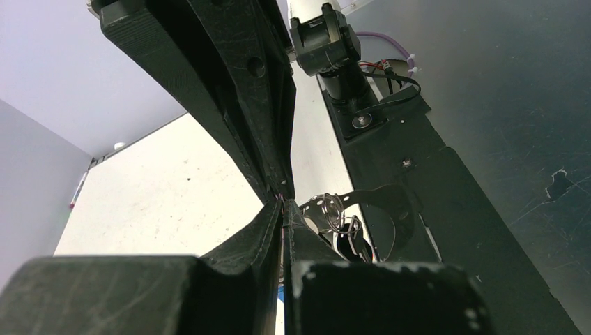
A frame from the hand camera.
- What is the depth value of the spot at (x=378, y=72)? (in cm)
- Looks like 51.5 cm.
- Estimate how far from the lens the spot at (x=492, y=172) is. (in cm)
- It's 33.3 cm away.
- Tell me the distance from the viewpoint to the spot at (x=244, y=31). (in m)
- It's 0.122 m away.
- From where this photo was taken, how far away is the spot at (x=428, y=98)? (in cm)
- The camera is 43.1 cm from the spot at (x=428, y=98).
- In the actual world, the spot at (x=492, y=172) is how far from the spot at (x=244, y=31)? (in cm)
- Roughly 32.5 cm.
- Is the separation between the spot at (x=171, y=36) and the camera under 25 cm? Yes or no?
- yes
